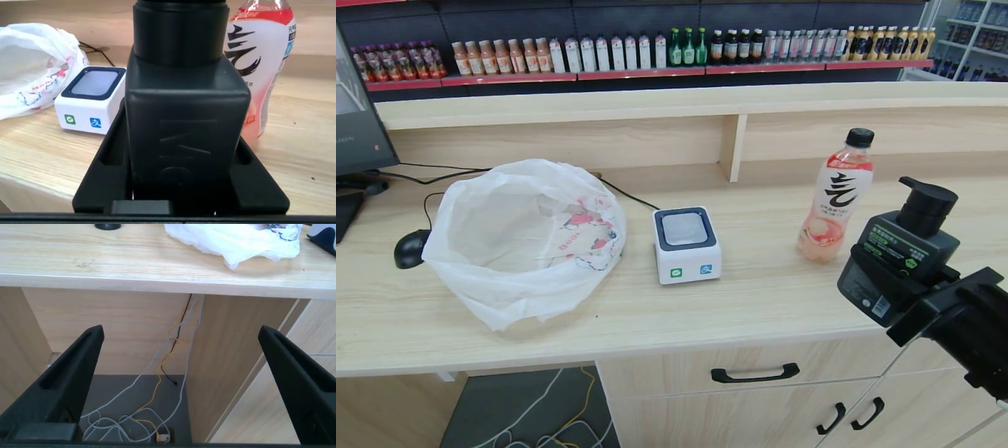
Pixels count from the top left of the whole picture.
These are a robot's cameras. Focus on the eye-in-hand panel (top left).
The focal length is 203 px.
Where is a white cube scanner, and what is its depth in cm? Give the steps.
Position in the image: (90, 99)
Edges: (61, 93), (120, 102)
Size in pixels = √((120 - 61)² + (102 - 93)²) = 60 px
Actual size ≈ 9.6 cm
Depth = focal length · actual size / size in pixels = 203 · 9.6 / 60 = 32.5 cm
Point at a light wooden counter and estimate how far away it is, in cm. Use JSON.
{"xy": [304, 162], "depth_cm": 26.4}
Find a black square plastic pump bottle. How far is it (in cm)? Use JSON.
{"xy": [183, 112], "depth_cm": 5.8}
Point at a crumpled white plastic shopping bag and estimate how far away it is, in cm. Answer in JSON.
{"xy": [12, 59], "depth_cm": 53.0}
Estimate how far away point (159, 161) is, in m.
0.068
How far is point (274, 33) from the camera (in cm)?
17.6
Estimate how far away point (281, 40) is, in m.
0.178
